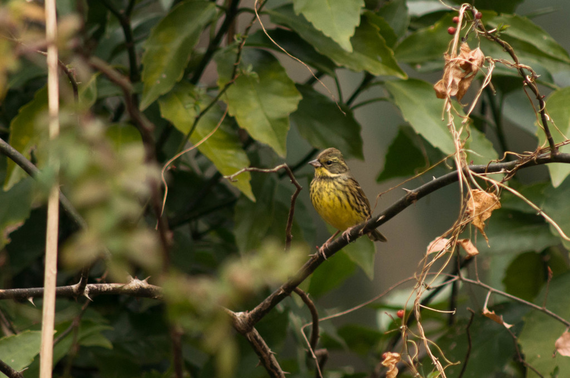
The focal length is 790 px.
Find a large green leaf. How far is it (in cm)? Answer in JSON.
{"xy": [360, 43], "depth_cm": 81.1}
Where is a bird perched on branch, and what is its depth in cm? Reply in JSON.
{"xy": [338, 195], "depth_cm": 94.4}
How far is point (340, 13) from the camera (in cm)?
74.6
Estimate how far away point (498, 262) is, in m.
1.04
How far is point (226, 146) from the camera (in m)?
0.79
